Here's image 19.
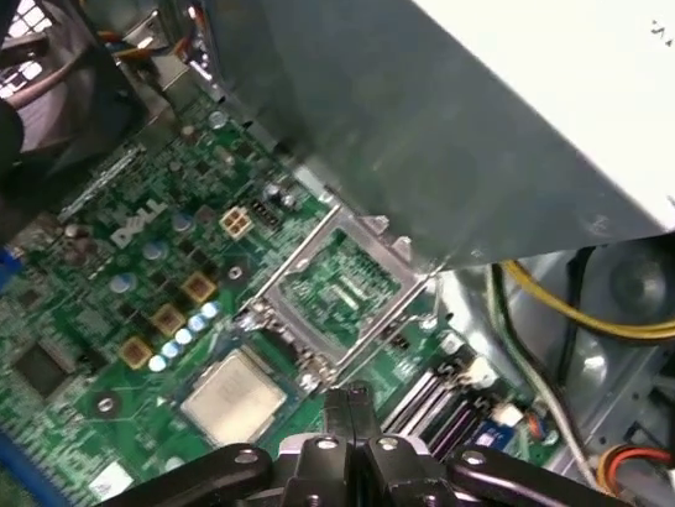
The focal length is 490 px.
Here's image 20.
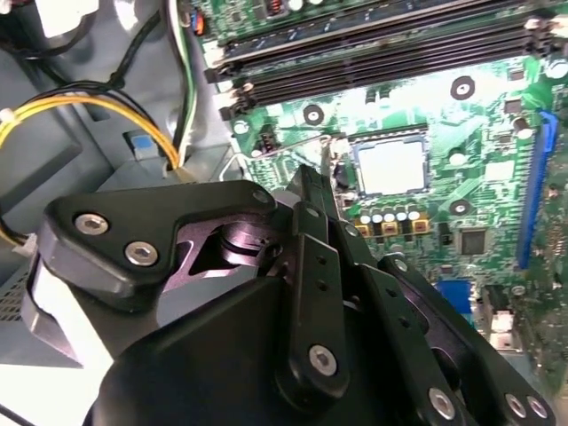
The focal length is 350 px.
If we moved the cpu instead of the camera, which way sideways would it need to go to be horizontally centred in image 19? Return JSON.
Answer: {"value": "right"}
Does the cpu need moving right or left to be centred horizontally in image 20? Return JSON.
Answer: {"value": "left"}
